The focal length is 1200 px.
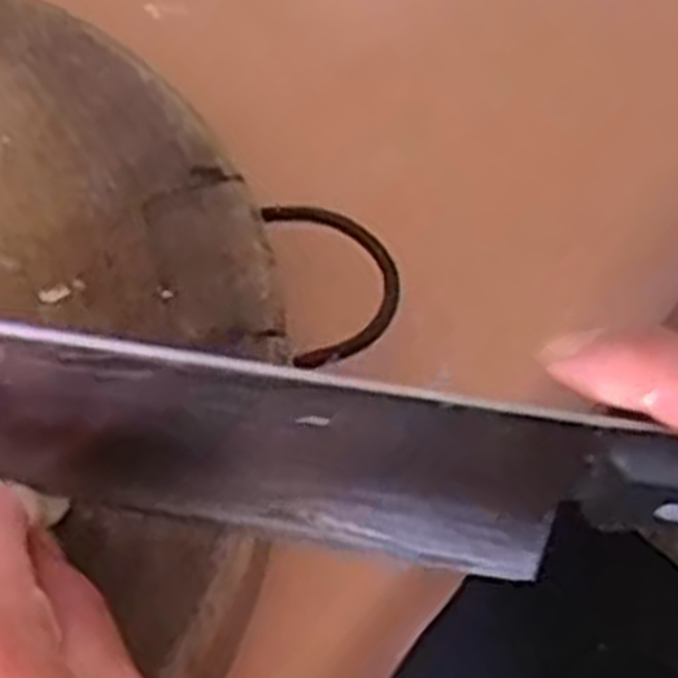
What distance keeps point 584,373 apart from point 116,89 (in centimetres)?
22.7

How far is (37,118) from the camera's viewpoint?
0.380 m

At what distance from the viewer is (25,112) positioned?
383 millimetres

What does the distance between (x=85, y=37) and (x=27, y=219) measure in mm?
86

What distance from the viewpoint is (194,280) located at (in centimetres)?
34.5

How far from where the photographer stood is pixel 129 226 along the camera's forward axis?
0.353m

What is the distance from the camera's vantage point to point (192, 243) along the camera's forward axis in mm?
353

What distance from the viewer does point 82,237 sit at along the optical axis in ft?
1.148

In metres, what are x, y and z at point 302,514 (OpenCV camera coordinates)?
(-0.008, 0.039, 0.274)

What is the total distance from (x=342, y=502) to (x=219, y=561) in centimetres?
4.4

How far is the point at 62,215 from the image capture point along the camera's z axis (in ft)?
1.161

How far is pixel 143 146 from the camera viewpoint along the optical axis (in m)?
0.374

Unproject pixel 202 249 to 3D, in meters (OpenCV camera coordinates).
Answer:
(-0.040, -0.026, 0.352)

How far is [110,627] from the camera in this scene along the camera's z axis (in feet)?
0.845

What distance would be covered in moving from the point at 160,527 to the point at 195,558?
0.011 m

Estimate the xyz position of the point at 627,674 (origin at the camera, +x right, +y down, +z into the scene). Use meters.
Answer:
(0.104, 0.120, 0.447)
